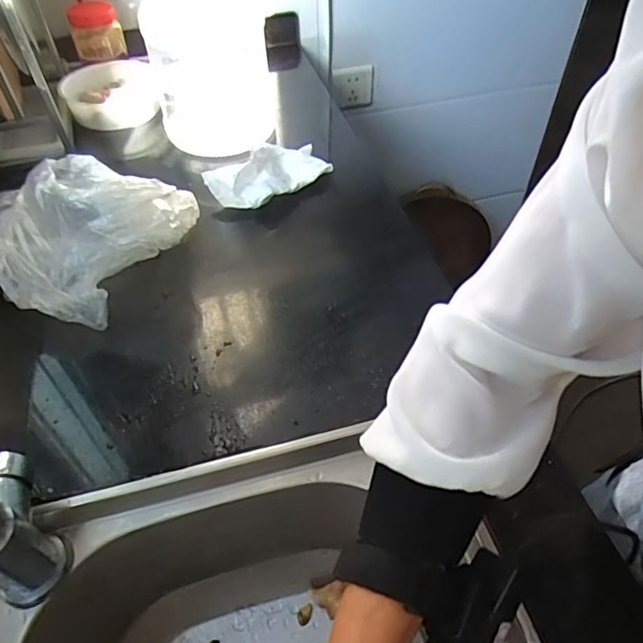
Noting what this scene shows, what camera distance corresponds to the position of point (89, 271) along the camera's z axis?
19.26 inches

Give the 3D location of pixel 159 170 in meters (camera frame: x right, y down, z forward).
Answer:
(-0.238, -0.220, 0.764)

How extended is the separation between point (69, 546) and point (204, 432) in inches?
5.07

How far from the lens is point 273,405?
1.496 feet

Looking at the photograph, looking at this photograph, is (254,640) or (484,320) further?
(254,640)

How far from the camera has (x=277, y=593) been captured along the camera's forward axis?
1.766 ft

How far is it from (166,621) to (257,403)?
0.25m

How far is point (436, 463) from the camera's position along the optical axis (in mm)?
277

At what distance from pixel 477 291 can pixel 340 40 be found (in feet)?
4.36

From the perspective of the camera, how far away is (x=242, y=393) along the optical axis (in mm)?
466

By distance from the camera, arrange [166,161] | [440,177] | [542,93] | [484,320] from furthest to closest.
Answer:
[542,93]
[440,177]
[166,161]
[484,320]

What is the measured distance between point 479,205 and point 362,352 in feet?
4.51

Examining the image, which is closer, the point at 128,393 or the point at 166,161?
the point at 128,393

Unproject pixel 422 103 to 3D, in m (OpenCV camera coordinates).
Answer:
(0.306, -0.663, 1.585)

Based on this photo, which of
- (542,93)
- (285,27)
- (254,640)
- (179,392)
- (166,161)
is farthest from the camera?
(542,93)

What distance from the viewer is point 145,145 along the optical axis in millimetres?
902

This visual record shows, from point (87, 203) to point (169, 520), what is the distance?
0.28m

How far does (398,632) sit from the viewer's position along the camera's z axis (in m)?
0.27

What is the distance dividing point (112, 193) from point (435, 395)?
34.5 centimetres

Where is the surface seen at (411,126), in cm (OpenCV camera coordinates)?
(26.8, -58.4, 156.1)

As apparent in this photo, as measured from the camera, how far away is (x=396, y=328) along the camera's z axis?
52.1cm

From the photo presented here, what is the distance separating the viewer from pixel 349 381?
0.47 m

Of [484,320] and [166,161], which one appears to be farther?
[166,161]
